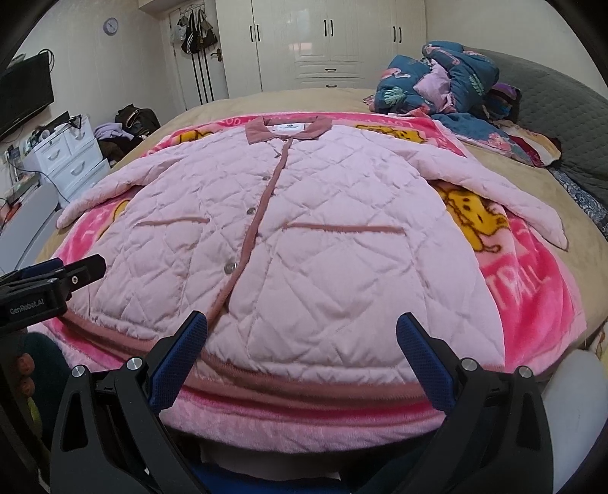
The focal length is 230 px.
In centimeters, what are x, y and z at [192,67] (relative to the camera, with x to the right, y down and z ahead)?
(-150.3, -252.0, 221.0)

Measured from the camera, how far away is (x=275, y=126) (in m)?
0.60

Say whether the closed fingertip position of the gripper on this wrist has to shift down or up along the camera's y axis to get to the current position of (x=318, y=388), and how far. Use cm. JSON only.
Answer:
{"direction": "down", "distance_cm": 6.8}

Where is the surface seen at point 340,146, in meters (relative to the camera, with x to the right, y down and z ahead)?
(0.077, -0.206, 0.427)

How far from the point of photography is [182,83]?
7.793 feet

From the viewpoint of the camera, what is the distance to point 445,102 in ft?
2.46

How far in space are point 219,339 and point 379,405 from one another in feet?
0.47

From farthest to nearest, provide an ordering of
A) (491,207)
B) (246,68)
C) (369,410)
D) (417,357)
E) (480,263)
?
1. (246,68)
2. (491,207)
3. (480,263)
4. (369,410)
5. (417,357)

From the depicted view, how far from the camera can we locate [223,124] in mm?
720

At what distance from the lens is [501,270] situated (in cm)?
21.2

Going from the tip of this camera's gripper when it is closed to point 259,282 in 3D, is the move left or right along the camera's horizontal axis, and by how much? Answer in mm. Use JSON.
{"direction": "left", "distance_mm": 39}

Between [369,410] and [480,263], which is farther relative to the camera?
[480,263]

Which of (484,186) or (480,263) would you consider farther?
(484,186)

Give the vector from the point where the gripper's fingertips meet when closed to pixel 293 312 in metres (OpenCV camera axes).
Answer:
(-0.007, 0.013, 0.053)

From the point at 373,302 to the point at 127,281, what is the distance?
249mm

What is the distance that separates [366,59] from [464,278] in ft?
9.36

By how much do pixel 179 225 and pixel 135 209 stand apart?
0.477 feet

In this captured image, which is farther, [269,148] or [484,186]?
[269,148]

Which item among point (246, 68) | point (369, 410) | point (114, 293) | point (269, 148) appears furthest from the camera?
point (246, 68)

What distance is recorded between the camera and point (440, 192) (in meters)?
0.37

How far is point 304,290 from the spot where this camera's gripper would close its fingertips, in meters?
0.07

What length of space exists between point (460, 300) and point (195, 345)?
0.21 m

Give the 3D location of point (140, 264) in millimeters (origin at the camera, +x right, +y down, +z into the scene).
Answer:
(-186, 17, 223)

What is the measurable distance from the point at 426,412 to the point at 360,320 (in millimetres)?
112

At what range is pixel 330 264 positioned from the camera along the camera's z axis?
0.22 meters

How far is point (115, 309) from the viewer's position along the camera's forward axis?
17.2 cm

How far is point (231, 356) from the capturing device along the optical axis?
16.8cm
